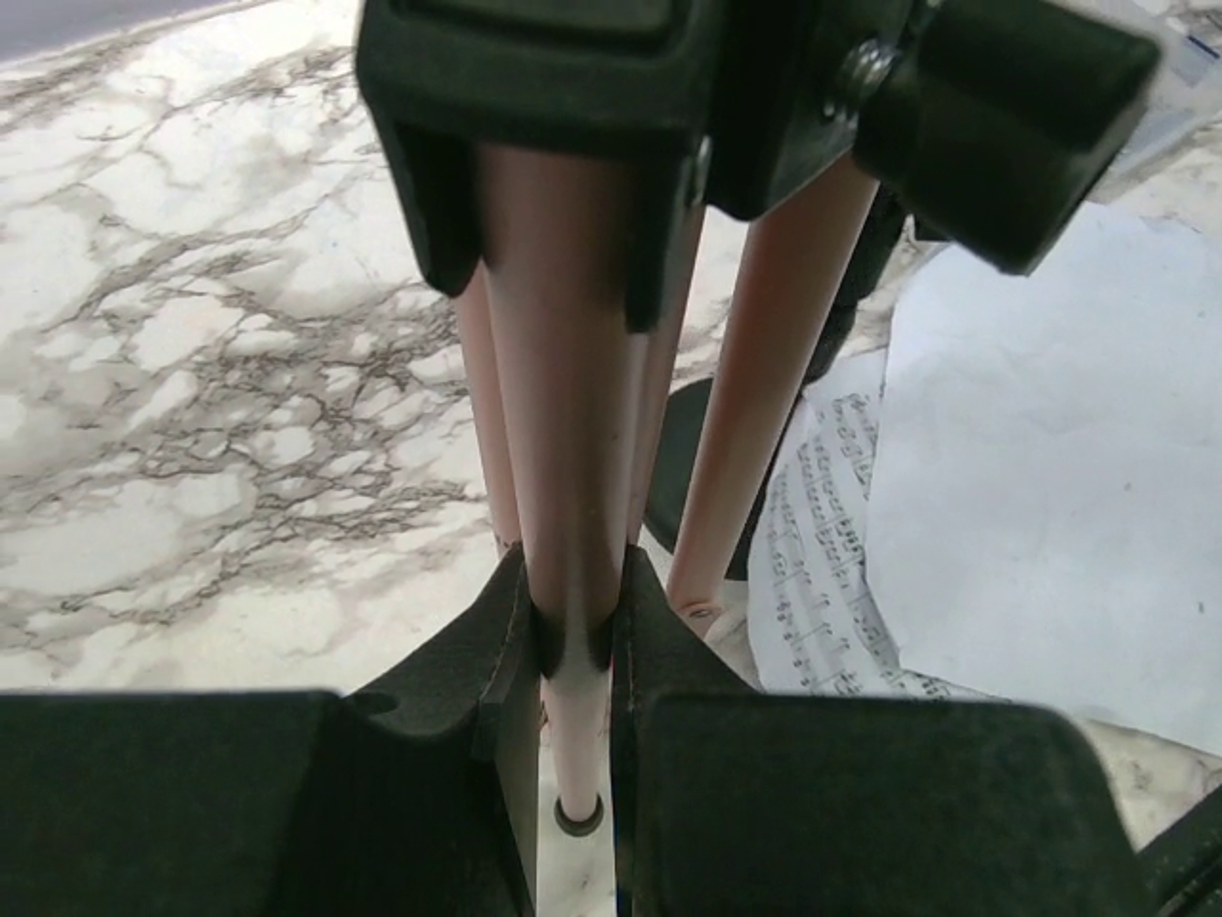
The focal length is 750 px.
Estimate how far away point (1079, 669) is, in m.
0.354
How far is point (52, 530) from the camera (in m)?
0.351
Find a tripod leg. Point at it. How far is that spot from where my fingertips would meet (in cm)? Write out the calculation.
Where the fingertips would meet: pixel (583, 563), depth ≈ 14.9 cm
Tripod leg: pixel (799, 249), depth ≈ 10.3 cm
Forward = object depth - fingertip depth = 10.3 - 14.9 = -4.6 cm
Right of the fingertips ≈ 3.2 cm
Down from the fingertips ≈ -4.9 cm
Total distance = √(forward² + right² + down²) = √((-4.6)² + 3.2² + (-4.9)²) = 7.4 cm
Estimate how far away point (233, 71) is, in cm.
49.4
